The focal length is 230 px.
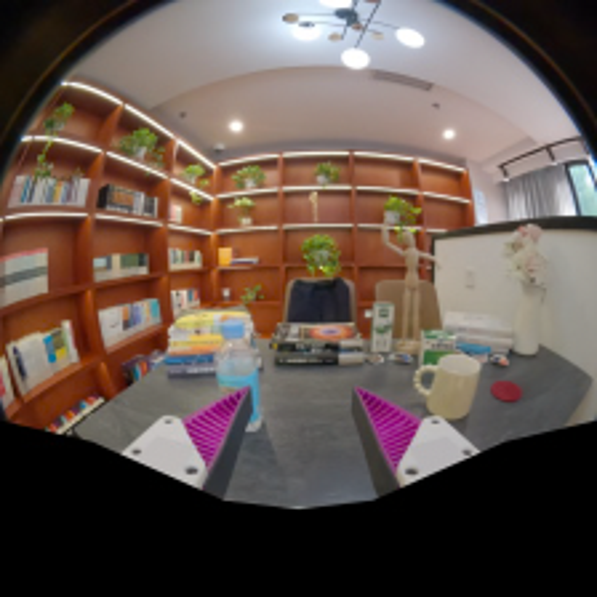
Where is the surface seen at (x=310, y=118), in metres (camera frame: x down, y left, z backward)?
(-1.760, -0.103, -1.787)

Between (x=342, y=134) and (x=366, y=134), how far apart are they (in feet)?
0.88

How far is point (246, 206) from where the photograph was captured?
8.206ft

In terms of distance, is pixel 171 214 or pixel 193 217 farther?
pixel 193 217

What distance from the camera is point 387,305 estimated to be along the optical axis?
572 mm

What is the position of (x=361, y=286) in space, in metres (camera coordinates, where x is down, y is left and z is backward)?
(-0.121, -0.690, -2.573)

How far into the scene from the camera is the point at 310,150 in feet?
7.53

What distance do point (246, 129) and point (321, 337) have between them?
94.21 inches

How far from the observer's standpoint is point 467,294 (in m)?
0.97

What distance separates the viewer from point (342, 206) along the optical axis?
2.44m

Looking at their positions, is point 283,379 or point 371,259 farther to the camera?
point 371,259

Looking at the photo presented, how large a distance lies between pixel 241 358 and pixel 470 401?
0.36m

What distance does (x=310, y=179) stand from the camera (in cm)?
244.5

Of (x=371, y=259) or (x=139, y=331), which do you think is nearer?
(x=139, y=331)

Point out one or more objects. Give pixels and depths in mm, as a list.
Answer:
- table (315, 401): 383 mm
- bottle (238, 377): 284 mm
- cup (451, 387): 276 mm

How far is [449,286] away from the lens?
1.17 m

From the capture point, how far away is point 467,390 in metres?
0.26

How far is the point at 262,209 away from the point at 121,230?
1628 mm
